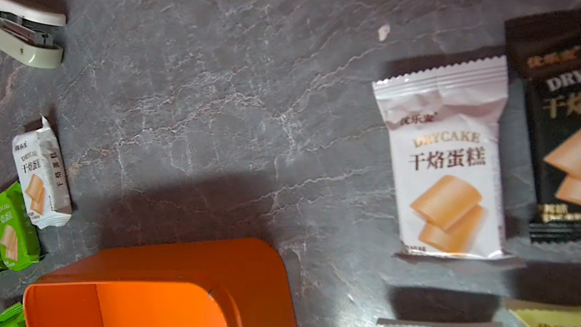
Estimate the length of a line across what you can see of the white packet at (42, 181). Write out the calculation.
Physical span ≈ 7.9 cm
Opposite edges: (31, 131), (53, 225)
Span in pixels = sqrt((53 - 31)^2 + (225 - 131)^2) = 97 px
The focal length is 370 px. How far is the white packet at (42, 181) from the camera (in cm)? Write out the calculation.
Depth = focal length * physical span / span in pixels = 370 * 7.9 / 97 = 30.1 cm
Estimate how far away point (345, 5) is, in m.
0.19
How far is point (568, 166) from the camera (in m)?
0.14
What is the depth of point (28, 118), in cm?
34.5
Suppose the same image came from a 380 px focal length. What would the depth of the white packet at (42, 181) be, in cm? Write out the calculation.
Depth = focal length * physical span / span in pixels = 380 * 7.9 / 97 = 30.9 cm
